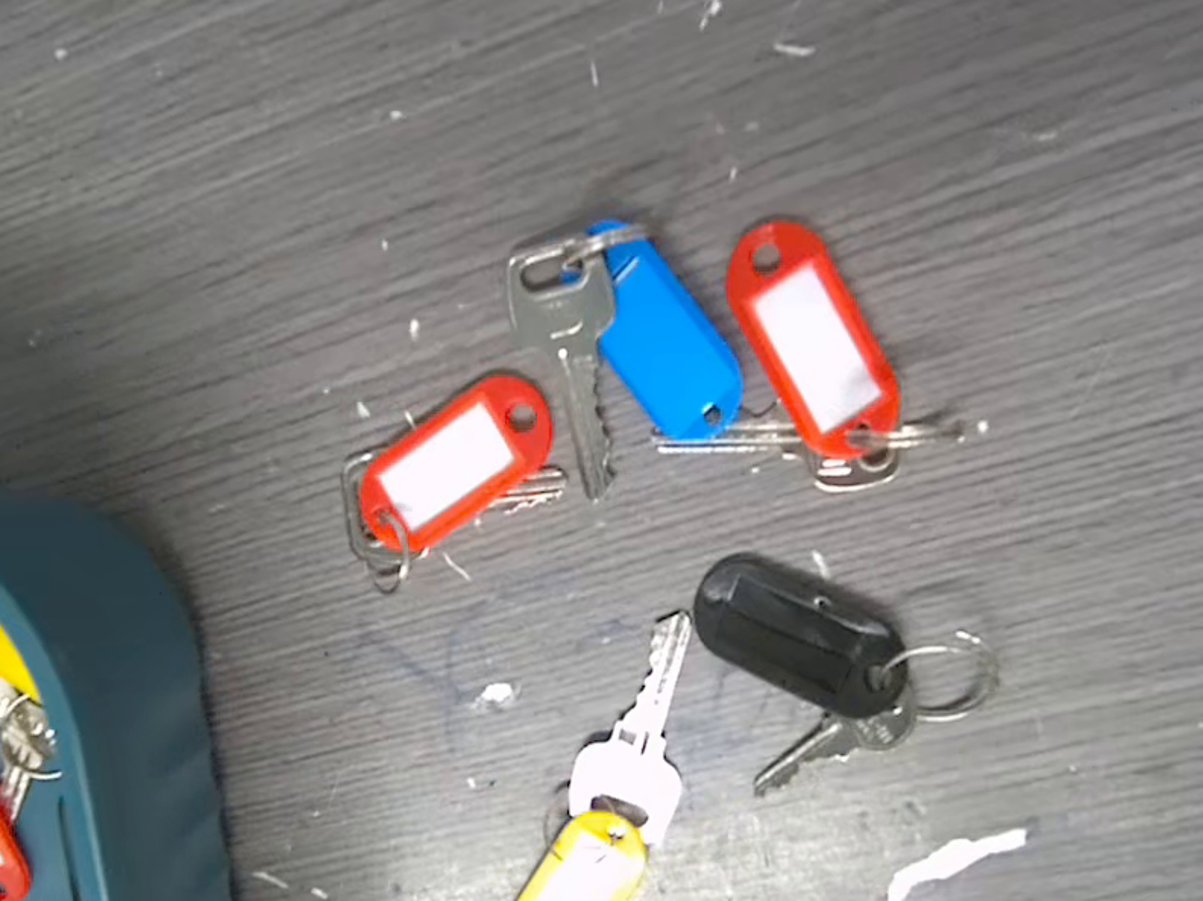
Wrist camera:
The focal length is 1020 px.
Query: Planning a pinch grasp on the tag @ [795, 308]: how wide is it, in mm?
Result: about 22mm
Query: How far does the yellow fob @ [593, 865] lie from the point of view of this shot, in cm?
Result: about 24.6cm
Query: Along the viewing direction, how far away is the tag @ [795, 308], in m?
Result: about 0.211m
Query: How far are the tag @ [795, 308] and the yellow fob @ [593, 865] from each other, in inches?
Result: about 5.1in
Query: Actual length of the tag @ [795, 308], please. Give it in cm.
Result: about 4.5cm
